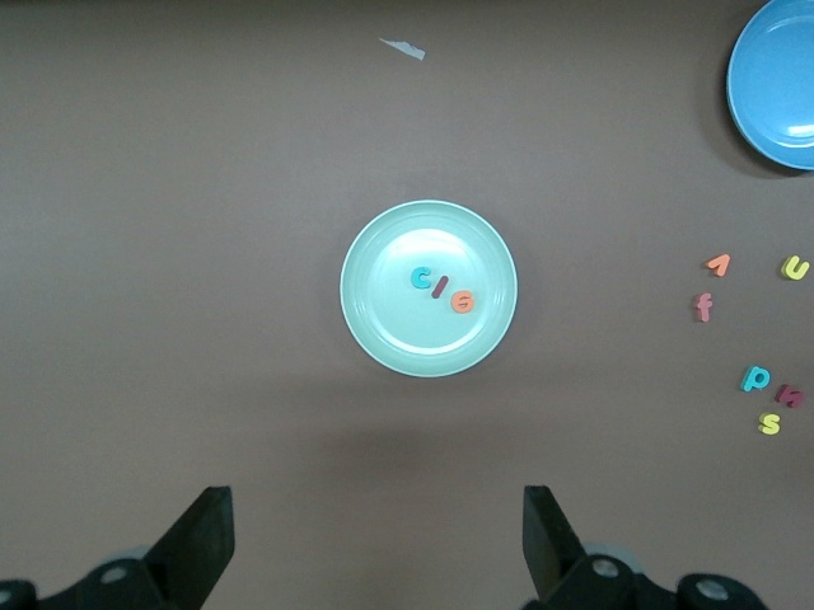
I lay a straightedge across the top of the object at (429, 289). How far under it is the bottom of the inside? approx. 1.8 cm
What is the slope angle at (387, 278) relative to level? approx. 2 deg
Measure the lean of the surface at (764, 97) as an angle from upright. approx. 89 deg
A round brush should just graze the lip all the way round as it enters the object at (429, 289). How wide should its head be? approx. 18.5 cm
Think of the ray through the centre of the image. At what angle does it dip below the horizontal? approx. 86 deg
